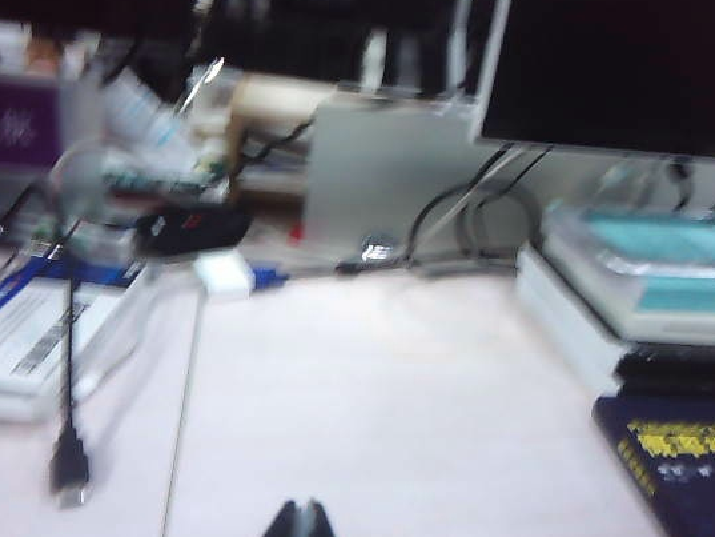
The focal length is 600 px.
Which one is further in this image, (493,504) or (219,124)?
(219,124)

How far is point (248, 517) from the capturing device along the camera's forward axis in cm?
34.4

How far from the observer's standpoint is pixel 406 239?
0.679 m

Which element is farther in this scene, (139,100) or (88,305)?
(139,100)

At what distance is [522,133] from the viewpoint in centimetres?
47.0

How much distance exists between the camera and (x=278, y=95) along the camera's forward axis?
745 mm

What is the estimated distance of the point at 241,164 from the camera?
2.245ft

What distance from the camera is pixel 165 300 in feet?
1.809

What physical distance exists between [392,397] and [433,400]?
32 millimetres

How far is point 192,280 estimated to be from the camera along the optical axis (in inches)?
23.25

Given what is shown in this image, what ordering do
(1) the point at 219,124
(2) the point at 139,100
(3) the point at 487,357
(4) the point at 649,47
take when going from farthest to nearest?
1. (1) the point at 219,124
2. (2) the point at 139,100
3. (3) the point at 487,357
4. (4) the point at 649,47

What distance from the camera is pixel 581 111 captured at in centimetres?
46.6

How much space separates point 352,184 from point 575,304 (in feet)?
0.849

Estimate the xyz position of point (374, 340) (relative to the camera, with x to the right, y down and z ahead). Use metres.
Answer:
(0.015, 0.064, 0.533)

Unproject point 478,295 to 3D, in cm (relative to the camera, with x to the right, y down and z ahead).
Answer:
(12.8, 2.8, 63.6)

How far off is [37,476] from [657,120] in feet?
1.639

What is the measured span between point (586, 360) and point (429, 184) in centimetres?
24.9

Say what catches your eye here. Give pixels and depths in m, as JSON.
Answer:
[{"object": "loose plug", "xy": [67, 472], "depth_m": 0.344}, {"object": "book", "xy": [711, 492], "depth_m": 0.376}, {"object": "booklet", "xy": [19, 345], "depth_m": 0.429}]
